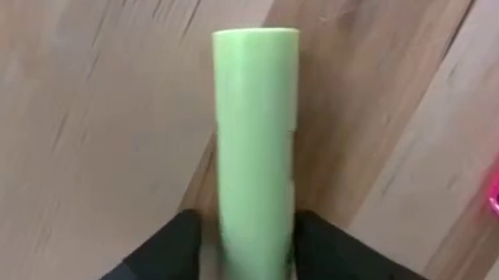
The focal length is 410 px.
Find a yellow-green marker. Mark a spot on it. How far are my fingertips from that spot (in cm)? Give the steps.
Where the fingertips would meet: at (254, 232), depth ≈ 11.0 cm
Yellow-green marker: at (254, 51), depth ≈ 7.4 cm
Forward = object depth - fingertip depth = 7.4 - 11.0 = -3.6 cm
Right of the fingertips ≈ -0.3 cm
Down from the fingertips ≈ -3.9 cm
Distance = sqrt(forward^2 + right^2 + down^2) = sqrt((-3.6)^2 + (-0.3)^2 + (-3.9)^2) = 5.3 cm
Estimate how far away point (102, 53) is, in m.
0.088
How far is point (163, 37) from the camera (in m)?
0.088
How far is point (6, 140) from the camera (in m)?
0.092
